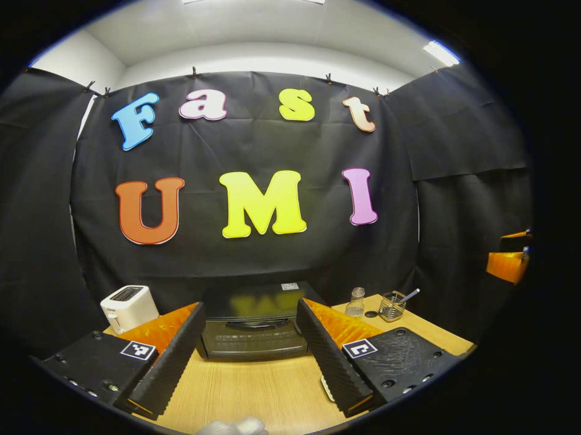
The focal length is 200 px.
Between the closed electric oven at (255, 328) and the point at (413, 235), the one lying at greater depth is the point at (413, 235).
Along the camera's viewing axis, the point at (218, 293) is 18.6 inches out.
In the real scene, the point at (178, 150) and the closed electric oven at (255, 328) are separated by 30.8 inches, point to point.
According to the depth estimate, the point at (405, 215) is 35.4 inches from the camera.
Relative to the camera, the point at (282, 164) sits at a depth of 30.7 inches.
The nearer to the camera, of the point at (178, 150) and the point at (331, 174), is the point at (178, 150).
